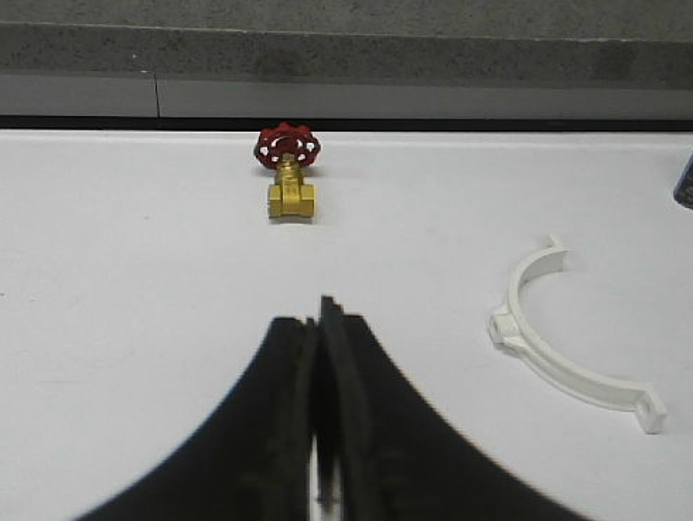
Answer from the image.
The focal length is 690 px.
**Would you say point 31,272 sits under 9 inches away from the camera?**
no

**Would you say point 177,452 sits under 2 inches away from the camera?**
no

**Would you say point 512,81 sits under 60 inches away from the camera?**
yes

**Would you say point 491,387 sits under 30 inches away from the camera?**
yes

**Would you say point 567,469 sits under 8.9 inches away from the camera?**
no

